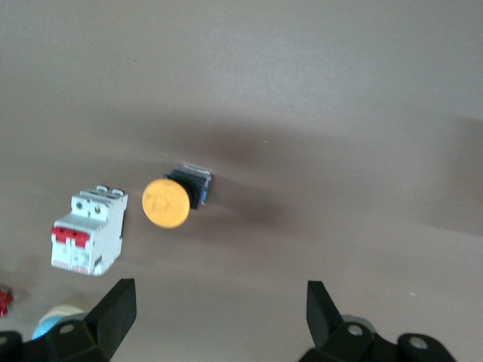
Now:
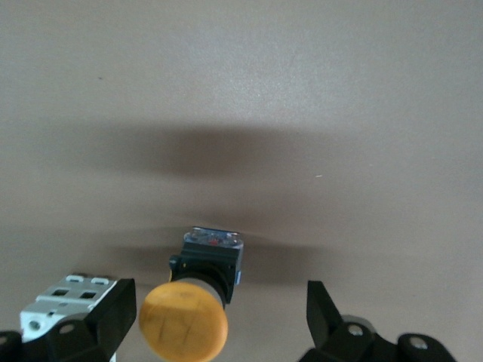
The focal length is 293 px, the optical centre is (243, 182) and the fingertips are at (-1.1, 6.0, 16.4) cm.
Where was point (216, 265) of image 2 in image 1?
[190, 182]
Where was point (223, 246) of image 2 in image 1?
[197, 176]
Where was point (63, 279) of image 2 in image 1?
[95, 187]
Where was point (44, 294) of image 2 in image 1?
[84, 191]
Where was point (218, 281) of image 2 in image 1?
[189, 188]
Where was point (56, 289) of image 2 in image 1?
[91, 191]
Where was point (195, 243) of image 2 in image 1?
[180, 171]
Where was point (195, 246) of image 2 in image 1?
[181, 172]
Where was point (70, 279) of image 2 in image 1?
[99, 188]
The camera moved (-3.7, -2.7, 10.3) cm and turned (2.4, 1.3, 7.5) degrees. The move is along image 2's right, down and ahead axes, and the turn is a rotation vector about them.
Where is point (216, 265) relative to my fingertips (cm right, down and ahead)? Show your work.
In image 1: (190, 182)
Lens distortion: small
With the camera's turn undone = (190, 182) rotated by (-2.4, -1.3, -7.5) degrees = (184, 202)
Parallax in y = 202 - 265 = -63 px
Pixels from centre = 202 - 182 = 20 px
Depth = (focal length * move down - pixels from centre * move ahead) / parallax = (293 * (-2.7) - 20 * 10.3) / (-63) = (-791.1 - 206) / (-63) = -997.1 / (-63) = 15.8 cm
Right of the camera = (x - centre x) * depth / focal length = (216 - 243) * 15.8 / 293 = -1.5 cm
Down from the camera = (y - centre y) * depth / focal length = (265 - 182) * 15.8 / 293 = 4.5 cm
From the fingertips = (right, down, depth) - fingertips = (-1.5, 4.5, 15.8) - (-1.1, 6.0, 16.4) = (-0.4, -1.5, -0.6) cm
Is that point where the fingertips would close? maybe
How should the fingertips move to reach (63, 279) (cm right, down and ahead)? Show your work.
In image 1: (95, 187)
Lens distortion: small
With the camera's turn undone = (95, 187) rotated by (-2.4, -1.3, -7.5) degrees = (89, 219)
Parallax in y = 219 - 279 = -60 px
Pixels from centre = 219 - 182 = 37 px
Depth = (focal length * move down - pixels from centre * move ahead) / parallax = (293 * (-2.7) - 37 * 10.3) / (-60) = (-791.1 - 381.1) / (-60) = -1172.2 / (-60) = 19.5 cm
Right of the camera: about -12.1 cm
Down from the camera: about 6.6 cm
From the fingertips = (right, down, depth) - fingertips = (-12.1, 6.6, 19.5) - (-1.1, 6.0, 16.4) = (-11.0, 0.6, 3.1) cm
Is that point where the fingertips would close? no
